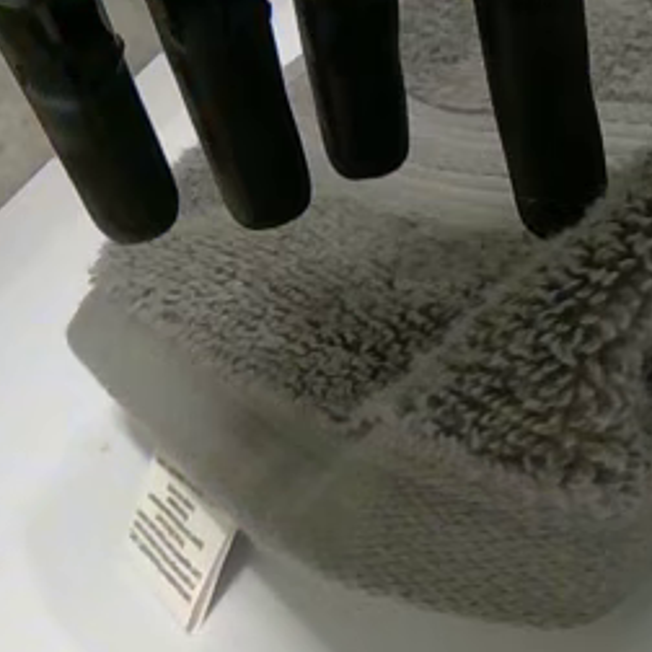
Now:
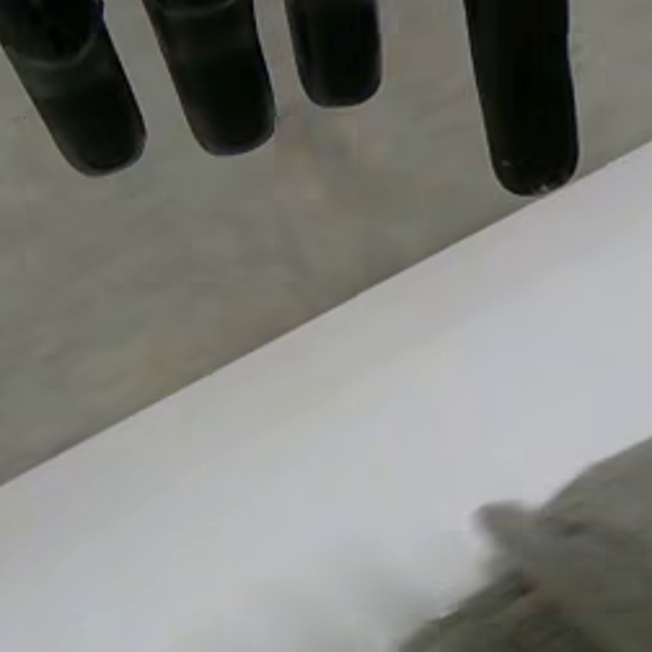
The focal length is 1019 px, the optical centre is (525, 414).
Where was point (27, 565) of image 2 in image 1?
[0, 296]
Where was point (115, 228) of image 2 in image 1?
out of view
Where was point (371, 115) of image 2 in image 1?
out of view
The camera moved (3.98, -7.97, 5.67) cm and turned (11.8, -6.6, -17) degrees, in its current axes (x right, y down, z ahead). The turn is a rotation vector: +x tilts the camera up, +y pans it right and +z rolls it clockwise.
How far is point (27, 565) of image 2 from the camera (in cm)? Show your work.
In image 1: (0, 296)
Lens distortion: small
With the camera's turn undone = (0, 296) rotated by (-11.8, 6.6, 17) degrees = (170, 382)
Shift in y = 382 - 565 = -183 px
Pixels from centre = 382 - 414 = -32 px
Depth = (focal length · move down - pixels from centre · move ahead) / shift = (1019 · (-7.97) - (-32) · 5.67) / (-183) = (-8121.43 - (-181.44)) / (-183) = -7939.99 / (-183) = 43.4 cm
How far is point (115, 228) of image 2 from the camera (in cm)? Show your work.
In image 1: out of view, so can't triangulate
Depth by eye ≈ 56.7 cm
